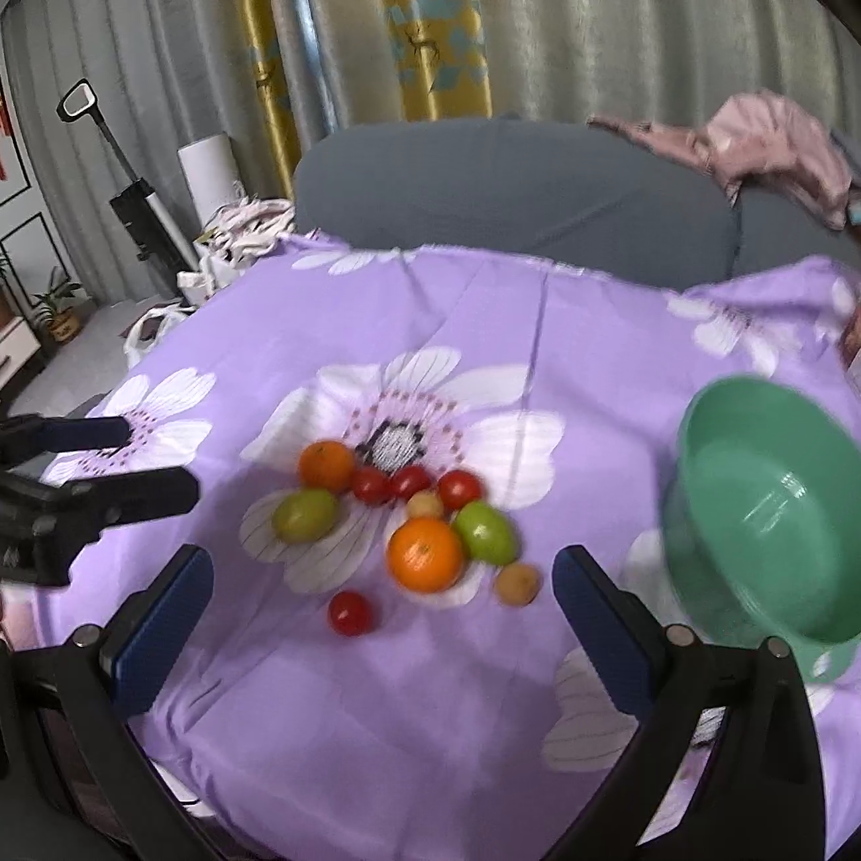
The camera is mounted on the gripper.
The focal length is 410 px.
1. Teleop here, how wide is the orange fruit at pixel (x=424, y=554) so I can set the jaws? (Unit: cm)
about 4 centimeters
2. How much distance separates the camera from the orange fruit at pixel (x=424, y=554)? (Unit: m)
about 0.22 meters
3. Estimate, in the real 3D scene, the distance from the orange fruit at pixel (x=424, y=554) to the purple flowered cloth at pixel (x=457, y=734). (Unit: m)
about 0.10 meters
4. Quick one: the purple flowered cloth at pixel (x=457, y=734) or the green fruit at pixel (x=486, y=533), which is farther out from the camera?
the green fruit
